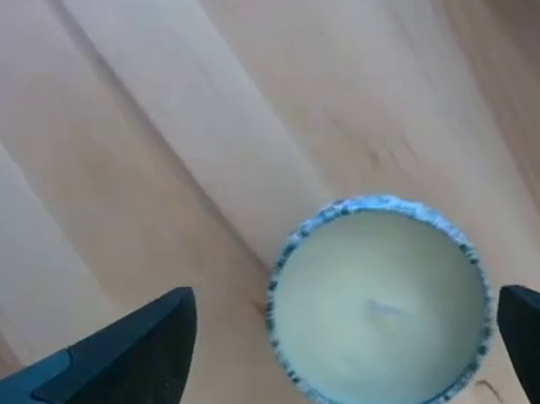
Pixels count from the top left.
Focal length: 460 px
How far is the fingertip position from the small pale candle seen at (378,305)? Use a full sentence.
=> From the end effector fingertips to the small pale candle seen at (378,305) it is 1.9 centimetres.
